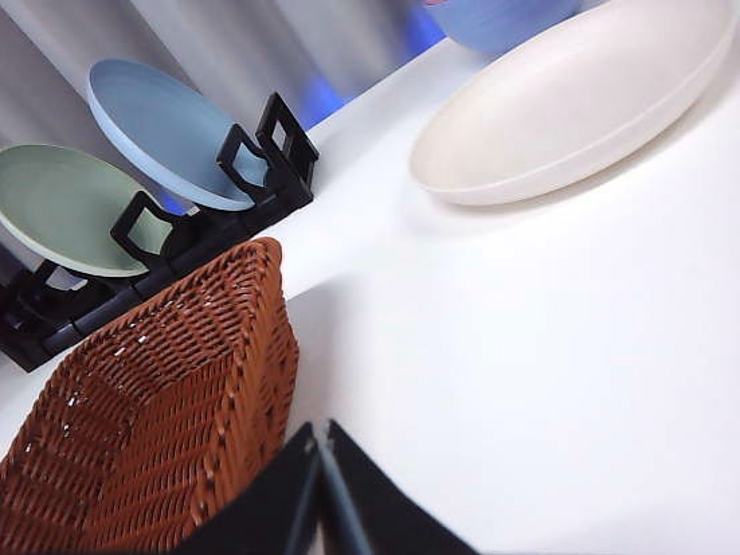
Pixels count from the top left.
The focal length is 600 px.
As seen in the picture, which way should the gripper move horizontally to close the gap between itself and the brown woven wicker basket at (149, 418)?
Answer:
Left
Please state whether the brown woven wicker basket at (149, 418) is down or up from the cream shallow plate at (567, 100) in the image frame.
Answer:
Down
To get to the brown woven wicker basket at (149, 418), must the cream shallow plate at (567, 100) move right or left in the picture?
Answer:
Left
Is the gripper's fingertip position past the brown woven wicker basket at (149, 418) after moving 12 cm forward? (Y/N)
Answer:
N
